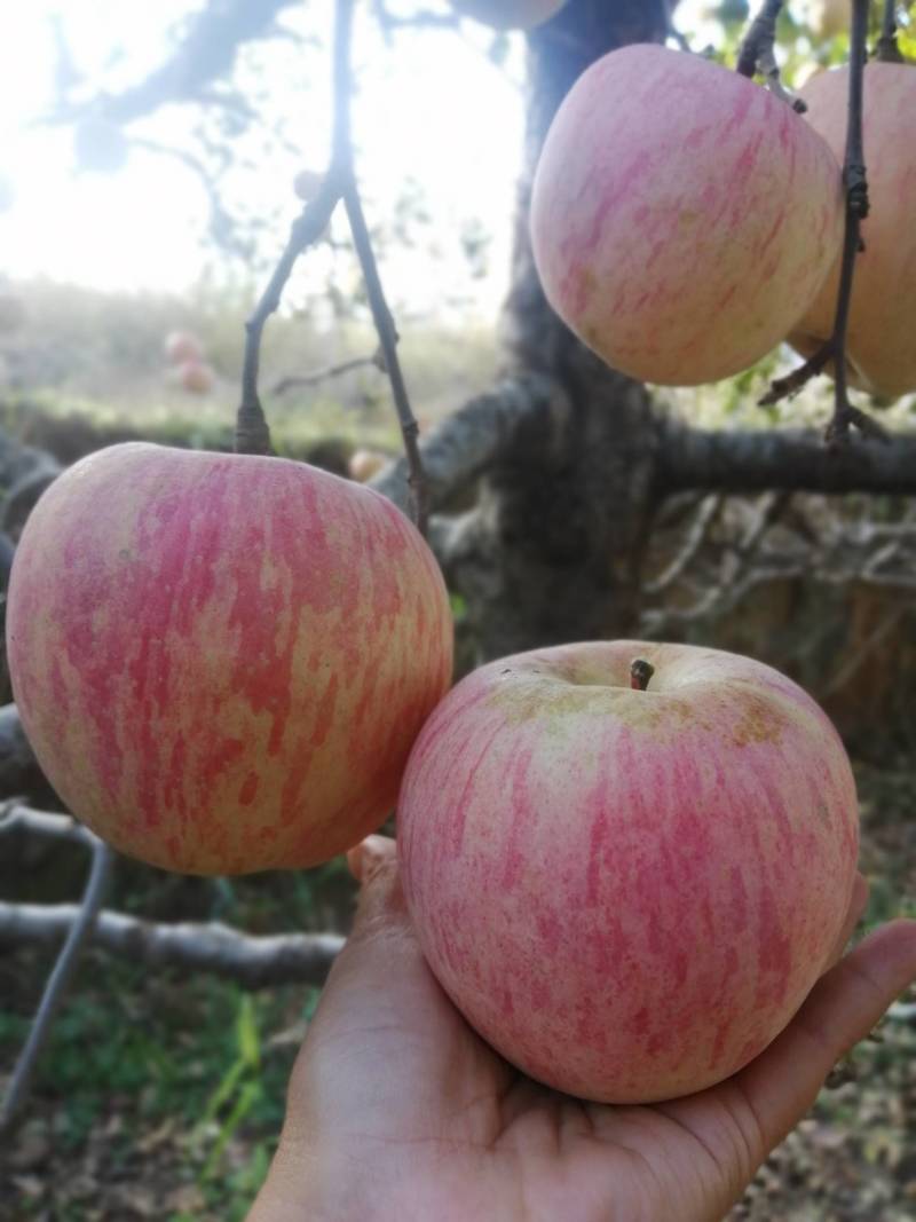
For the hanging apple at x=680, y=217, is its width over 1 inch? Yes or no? Yes.
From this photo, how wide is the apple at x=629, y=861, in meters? 0.093
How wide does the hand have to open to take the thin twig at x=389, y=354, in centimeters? 0.3
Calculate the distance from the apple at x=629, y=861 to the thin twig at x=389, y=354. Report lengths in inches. 4.7
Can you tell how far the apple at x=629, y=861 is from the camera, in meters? 0.304
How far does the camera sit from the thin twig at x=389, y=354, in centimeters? 34.0
